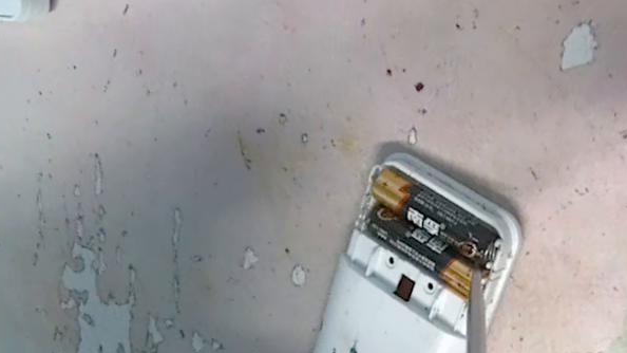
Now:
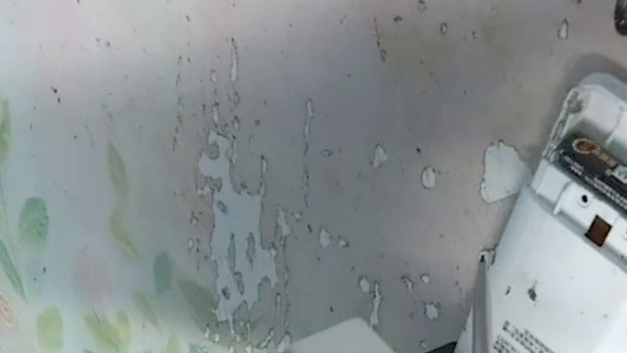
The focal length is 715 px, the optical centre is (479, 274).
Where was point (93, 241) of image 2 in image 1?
out of view
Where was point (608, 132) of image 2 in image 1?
moved
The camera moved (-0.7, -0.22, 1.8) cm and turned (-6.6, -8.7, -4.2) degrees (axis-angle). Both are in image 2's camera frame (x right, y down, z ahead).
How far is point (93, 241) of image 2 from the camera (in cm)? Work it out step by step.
In image 1: out of view, so can't triangulate
Depth by eye ~ 41.1 cm
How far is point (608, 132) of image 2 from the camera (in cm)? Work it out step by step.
In image 1: it moved, so can't triangulate
Depth by eye ~ 20.5 cm
